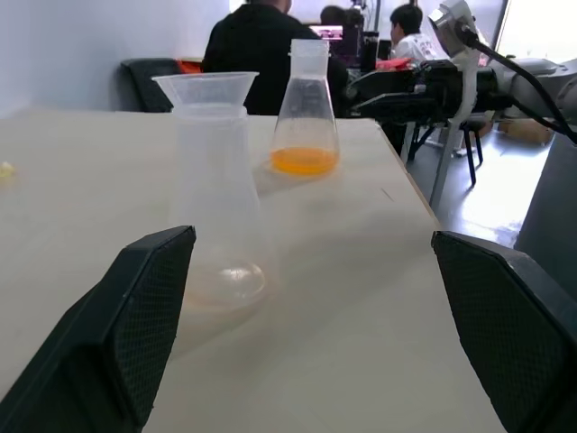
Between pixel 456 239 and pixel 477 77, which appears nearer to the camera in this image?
pixel 456 239

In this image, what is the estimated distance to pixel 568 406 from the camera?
0.06 metres

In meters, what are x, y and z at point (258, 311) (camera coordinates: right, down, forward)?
(-0.020, 0.063, 0.239)

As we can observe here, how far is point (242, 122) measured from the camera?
200 mm

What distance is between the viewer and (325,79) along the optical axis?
416mm

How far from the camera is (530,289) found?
6.4 cm

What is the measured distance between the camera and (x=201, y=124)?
0.622ft

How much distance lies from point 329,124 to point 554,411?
41.3cm

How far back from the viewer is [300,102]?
42.0cm

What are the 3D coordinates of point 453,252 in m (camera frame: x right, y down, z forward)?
(0.043, 0.009, 0.091)

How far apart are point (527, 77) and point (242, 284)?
32.0 cm

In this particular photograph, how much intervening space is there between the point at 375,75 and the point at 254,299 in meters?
0.26

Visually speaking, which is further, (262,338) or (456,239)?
(262,338)

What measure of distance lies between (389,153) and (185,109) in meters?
0.44

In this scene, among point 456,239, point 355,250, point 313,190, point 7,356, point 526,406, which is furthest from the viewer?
point 313,190

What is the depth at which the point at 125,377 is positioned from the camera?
61mm

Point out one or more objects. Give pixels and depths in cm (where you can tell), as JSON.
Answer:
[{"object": "small clear plastic funnel", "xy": [206, 87]}, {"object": "tall clear plastic bottle", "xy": [217, 217]}, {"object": "yellow-orange liquid", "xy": [305, 161], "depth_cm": 45.6}]

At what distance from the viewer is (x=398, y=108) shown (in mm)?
344
